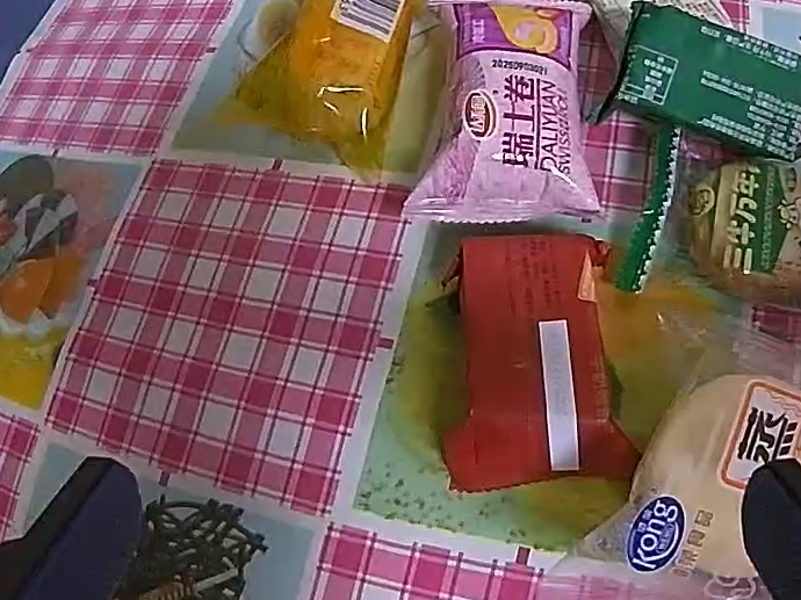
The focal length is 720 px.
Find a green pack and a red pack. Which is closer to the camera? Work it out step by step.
Green pack: pixel (687, 72), depth ≈ 23.5 cm
Red pack: pixel (540, 403), depth ≈ 19.5 cm
Compare the depths: 19.5 < 23.5
Closer: red pack
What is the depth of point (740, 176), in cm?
22.5
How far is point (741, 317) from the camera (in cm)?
22.3
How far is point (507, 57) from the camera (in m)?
0.241
